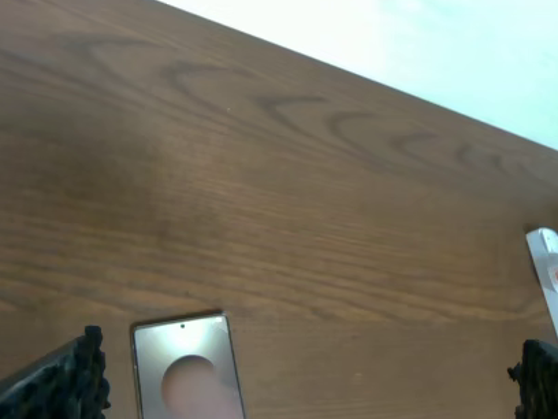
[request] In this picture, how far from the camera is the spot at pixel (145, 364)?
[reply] Roughly 348 mm from the viewpoint.
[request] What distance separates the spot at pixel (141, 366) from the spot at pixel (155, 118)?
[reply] I get 234 mm.
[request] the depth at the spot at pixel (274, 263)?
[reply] Somewhere near 445 mm.
